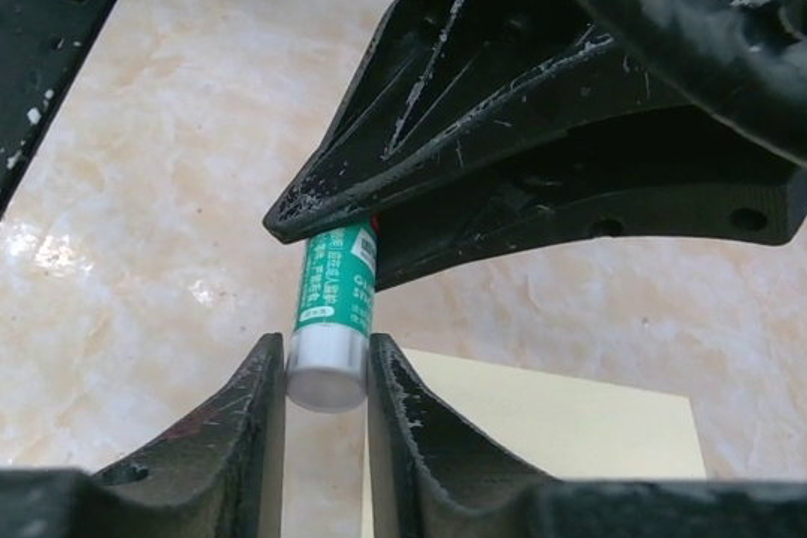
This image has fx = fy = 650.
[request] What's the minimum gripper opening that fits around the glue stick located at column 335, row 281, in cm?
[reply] 1.8 cm
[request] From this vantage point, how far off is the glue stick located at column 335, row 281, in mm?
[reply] 154 mm
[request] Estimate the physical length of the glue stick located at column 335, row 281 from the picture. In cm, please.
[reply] 4.6 cm
